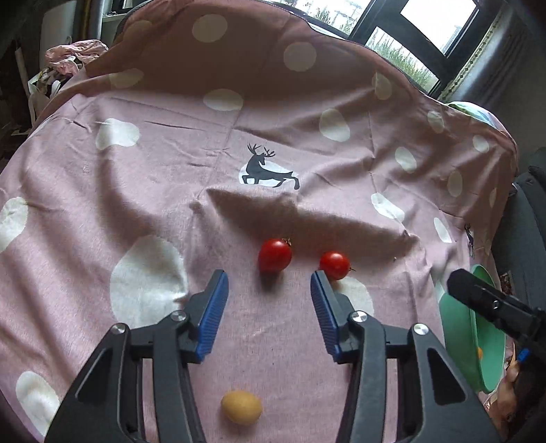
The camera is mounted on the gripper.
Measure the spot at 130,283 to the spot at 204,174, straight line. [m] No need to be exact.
approx. 0.14 m
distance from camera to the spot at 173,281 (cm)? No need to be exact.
approx. 12 cm
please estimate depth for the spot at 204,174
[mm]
approx. 215 mm
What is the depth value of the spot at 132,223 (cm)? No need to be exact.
approx. 14 cm
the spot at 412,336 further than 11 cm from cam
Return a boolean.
false
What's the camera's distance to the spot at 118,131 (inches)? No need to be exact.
approx. 8 in
